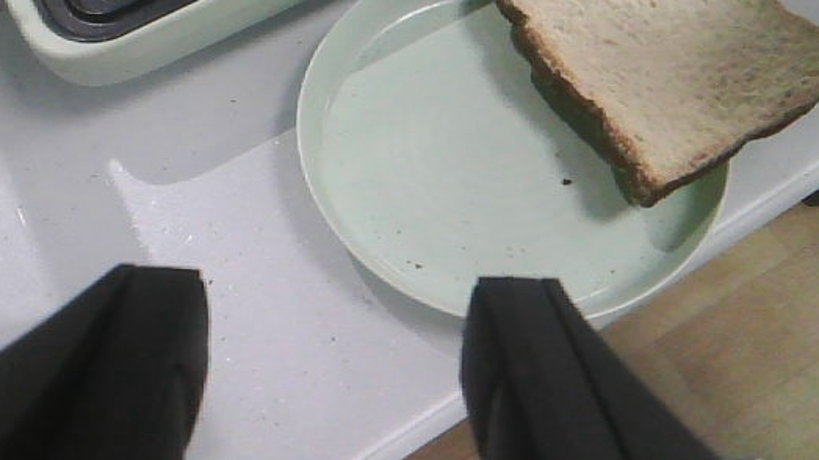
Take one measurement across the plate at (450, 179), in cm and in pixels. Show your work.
True span: about 17.8 cm
Edge pixels: (336, 23), (637, 301)
Span in pixels = sqrt((637 - 336)^2 + (301 - 23)^2) = 410 px
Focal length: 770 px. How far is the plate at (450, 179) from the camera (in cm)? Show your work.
Depth = focal length * true span / span in pixels = 770 * 17.8 / 410 = 33.4 cm
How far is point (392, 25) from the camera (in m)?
0.38
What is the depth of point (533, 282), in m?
0.11
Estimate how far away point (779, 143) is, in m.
0.35
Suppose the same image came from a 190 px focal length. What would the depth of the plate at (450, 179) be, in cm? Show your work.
Depth = focal length * true span / span in pixels = 190 * 17.8 / 410 = 8.2 cm
